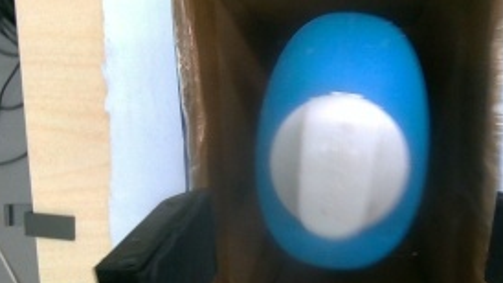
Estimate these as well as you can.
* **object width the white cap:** 3 cm
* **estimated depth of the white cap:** 10 cm
